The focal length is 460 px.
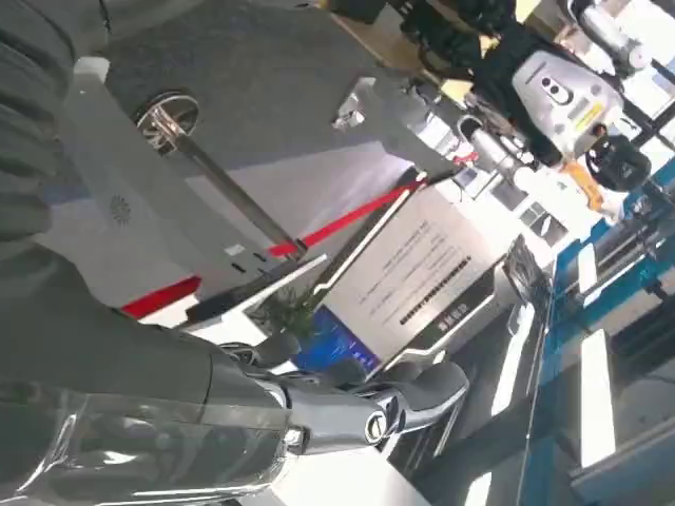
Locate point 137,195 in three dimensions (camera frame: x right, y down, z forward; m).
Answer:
(-0.591, -0.170, 1.375)

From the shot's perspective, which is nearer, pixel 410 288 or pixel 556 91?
pixel 556 91

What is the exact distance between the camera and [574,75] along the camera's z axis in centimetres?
164.1

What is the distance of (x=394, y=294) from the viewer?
871.3 centimetres

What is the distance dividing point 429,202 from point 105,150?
23.277 ft

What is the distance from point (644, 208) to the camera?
3.80 m

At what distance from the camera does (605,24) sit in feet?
5.36

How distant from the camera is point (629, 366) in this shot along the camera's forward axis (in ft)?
9.81

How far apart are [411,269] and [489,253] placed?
4.753 feet

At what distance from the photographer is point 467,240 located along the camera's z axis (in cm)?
793.3

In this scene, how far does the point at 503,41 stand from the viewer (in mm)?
1742

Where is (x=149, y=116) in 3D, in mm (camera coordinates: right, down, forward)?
(-812, -590, 2003)

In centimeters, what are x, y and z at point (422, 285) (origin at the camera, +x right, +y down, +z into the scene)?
(158.3, 60.0, 844.7)

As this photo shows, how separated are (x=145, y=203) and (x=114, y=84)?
69.2 centimetres

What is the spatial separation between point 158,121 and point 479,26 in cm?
142.1

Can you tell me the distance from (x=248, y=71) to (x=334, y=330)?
751.7 centimetres

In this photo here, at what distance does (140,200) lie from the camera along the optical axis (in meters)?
1.37

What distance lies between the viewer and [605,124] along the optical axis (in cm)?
165.1

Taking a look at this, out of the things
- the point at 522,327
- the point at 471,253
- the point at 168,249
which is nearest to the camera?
the point at 168,249

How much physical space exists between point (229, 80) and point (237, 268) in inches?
51.51

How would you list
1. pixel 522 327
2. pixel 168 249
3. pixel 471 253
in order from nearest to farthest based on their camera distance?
pixel 168 249, pixel 522 327, pixel 471 253

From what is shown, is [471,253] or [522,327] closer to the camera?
[522,327]

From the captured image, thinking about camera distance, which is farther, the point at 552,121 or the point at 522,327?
the point at 522,327
